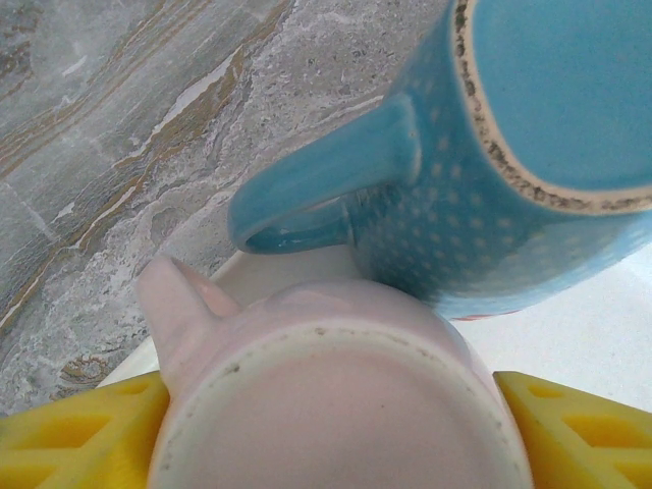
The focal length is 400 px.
Tell me which of the point at (38, 420) and the point at (415, 294) is more distant from the lens.
point at (415, 294)

Okay, the point at (409, 409) versus the point at (248, 238): which one's closer to the camera?
point at (409, 409)

Does the gap between the lens and the point at (446, 420) exceed 1.4 in?
yes

For this image, determine the depth of the point at (36, 189). In inches, please.
6.8

What is the Euclidean distance between the point at (623, 183) and the point at (446, 420), in inches?
1.8

